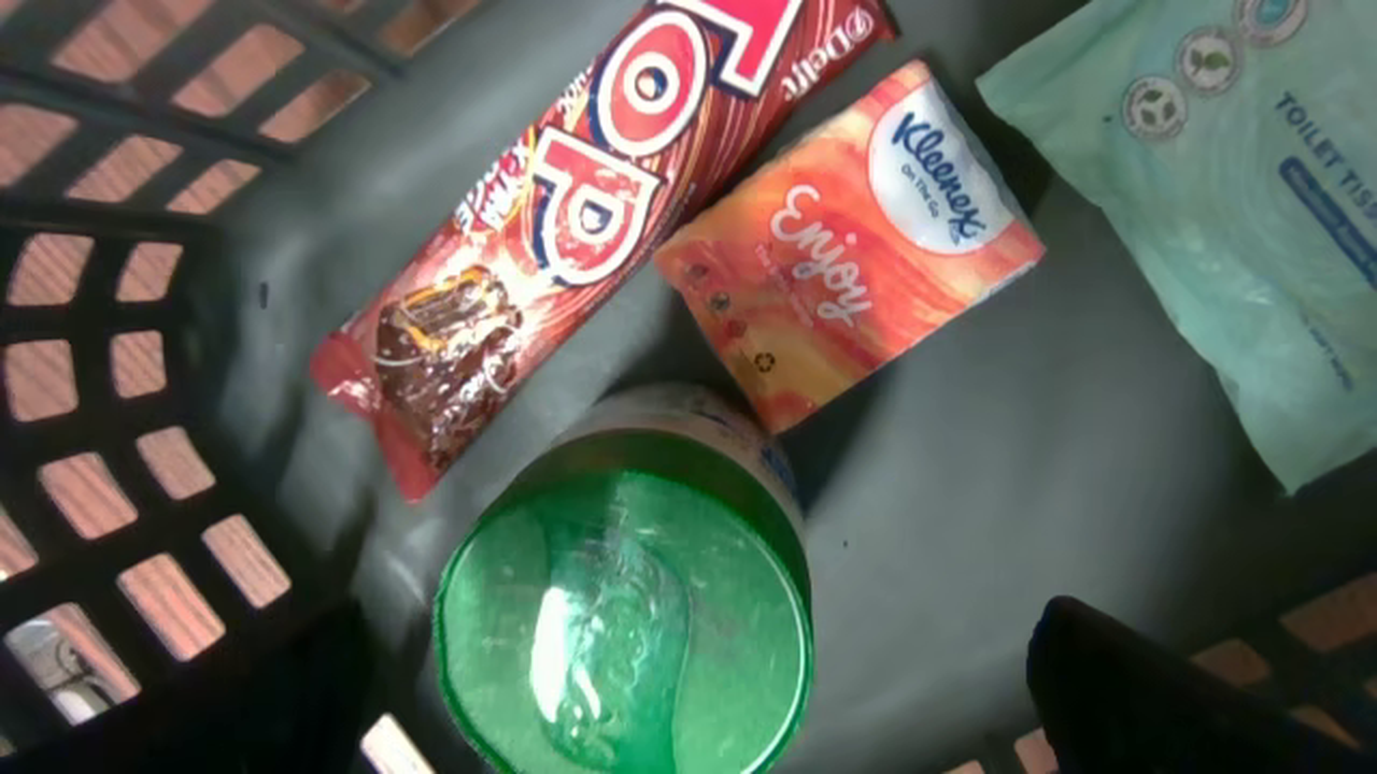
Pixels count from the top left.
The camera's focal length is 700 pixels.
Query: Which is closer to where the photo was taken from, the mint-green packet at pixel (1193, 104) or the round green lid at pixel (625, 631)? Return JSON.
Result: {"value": "round green lid"}
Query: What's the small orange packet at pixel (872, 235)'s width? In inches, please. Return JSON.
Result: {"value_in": 2.0}
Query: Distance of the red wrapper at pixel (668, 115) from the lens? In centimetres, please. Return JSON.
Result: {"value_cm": 16.0}
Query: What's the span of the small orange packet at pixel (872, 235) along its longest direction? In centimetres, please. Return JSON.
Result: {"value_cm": 7.2}
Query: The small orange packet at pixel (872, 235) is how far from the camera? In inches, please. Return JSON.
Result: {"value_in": 6.0}
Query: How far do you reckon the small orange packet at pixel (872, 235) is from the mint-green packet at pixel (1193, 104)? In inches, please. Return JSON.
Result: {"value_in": 2.9}
